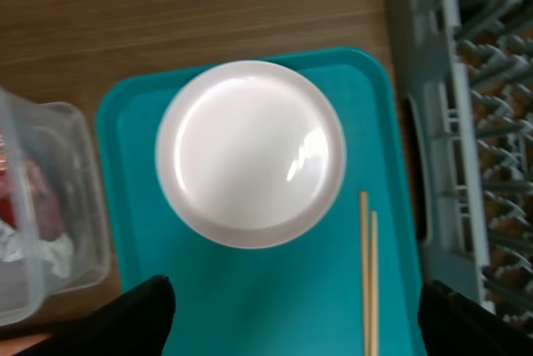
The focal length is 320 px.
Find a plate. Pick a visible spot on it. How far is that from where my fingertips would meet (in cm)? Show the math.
Where the fingertips would meet: at (294, 292), depth ~ 9.5 cm
Plate: at (250, 149), depth ~ 33.4 cm
Ahead = object depth - fingertip depth = 33.4 - 9.5 = 23.9 cm
Right of the fingertips ~ -4.9 cm
Down from the fingertips ~ -6.4 cm
Total distance = sqrt(ahead**2 + right**2 + down**2) = sqrt(23.9**2 + (-4.9)**2 + (-6.4)**2) = 25.2 cm
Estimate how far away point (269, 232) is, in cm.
33.0
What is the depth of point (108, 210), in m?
0.331
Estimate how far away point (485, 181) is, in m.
0.340
